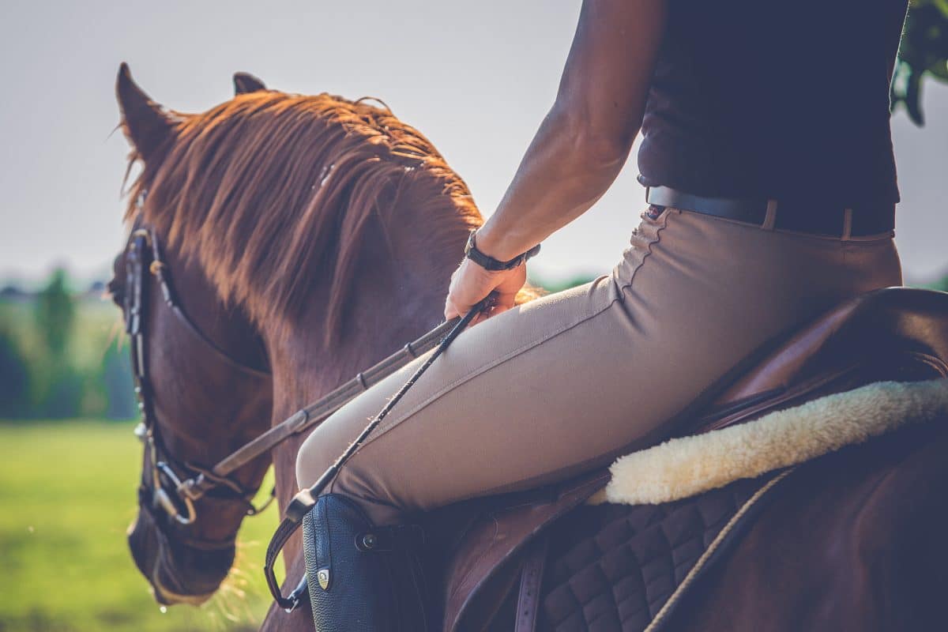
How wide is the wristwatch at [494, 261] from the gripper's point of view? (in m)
0.043
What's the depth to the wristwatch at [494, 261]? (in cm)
121.9
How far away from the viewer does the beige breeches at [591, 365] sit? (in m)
1.124
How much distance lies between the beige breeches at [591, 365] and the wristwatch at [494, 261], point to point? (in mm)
159
